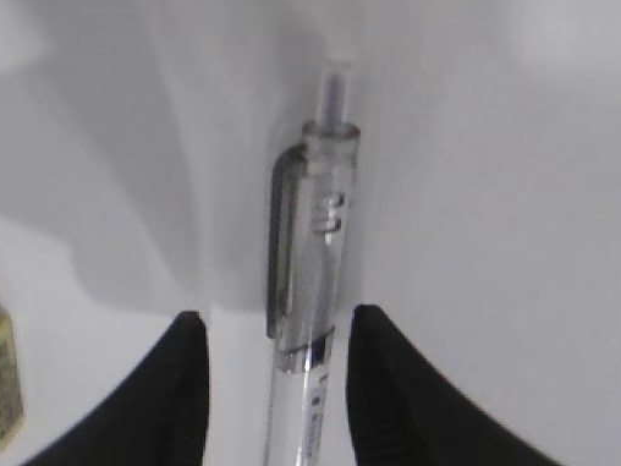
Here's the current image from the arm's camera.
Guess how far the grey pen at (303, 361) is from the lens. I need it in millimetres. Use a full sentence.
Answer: The estimated depth of the grey pen at (303, 361) from the camera is 127 millimetres.
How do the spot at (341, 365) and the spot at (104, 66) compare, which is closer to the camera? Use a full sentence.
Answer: Comparing the spot at (341, 365) with the spot at (104, 66), the nearer to the camera is the spot at (104, 66).
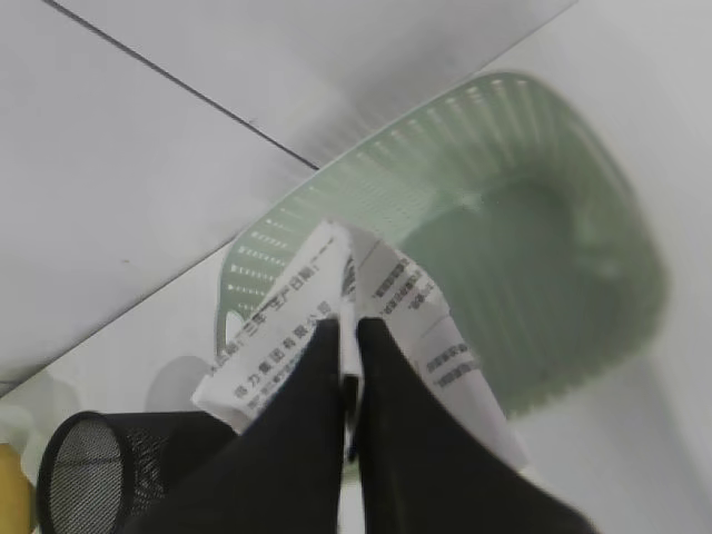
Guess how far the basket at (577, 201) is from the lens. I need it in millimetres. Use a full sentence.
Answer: The estimated depth of the basket at (577, 201) from the camera is 295 millimetres.
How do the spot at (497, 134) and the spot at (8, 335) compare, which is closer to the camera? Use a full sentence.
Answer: Comparing the spot at (497, 134) with the spot at (8, 335), the nearer to the camera is the spot at (497, 134).
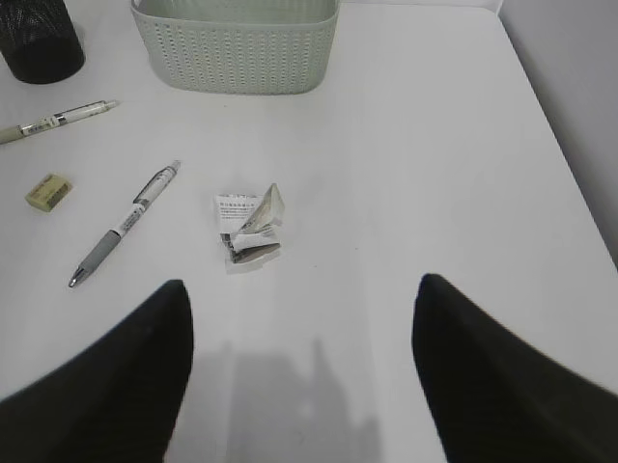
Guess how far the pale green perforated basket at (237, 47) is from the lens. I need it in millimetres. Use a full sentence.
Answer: The estimated depth of the pale green perforated basket at (237, 47) from the camera is 468 millimetres.
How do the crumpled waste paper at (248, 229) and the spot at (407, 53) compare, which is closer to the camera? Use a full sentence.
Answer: Comparing the crumpled waste paper at (248, 229) with the spot at (407, 53), the nearer to the camera is the crumpled waste paper at (248, 229).
